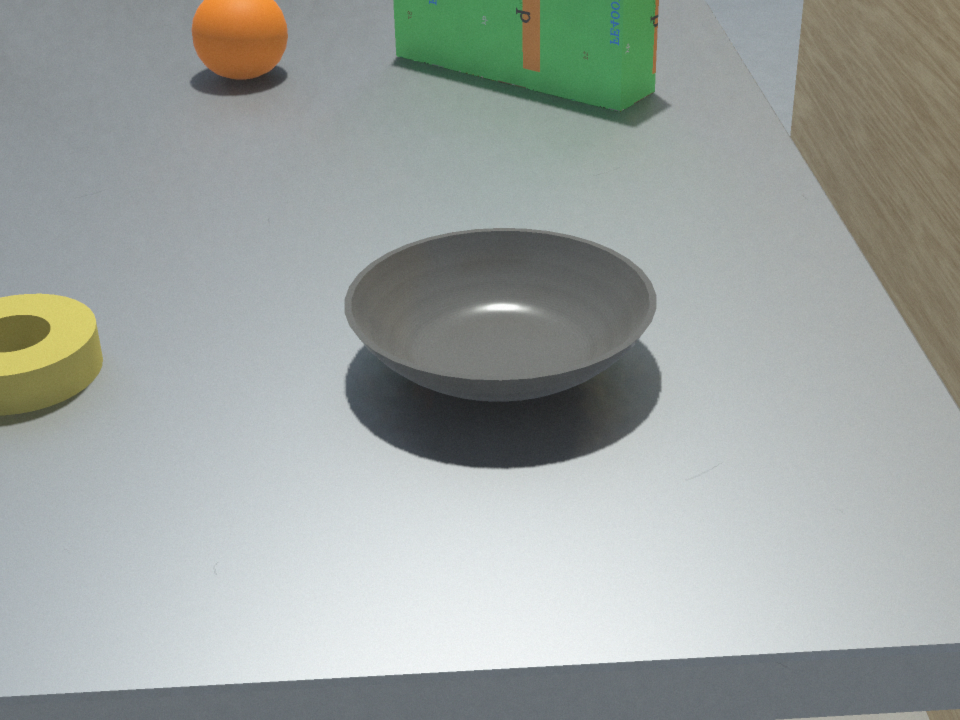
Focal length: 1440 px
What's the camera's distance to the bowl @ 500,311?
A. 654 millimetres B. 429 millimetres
A.
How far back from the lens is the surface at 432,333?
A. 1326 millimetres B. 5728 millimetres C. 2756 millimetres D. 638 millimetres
D.
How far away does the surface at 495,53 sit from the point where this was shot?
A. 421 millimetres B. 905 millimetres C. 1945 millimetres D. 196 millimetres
B.
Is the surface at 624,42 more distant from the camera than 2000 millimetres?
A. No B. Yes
A.
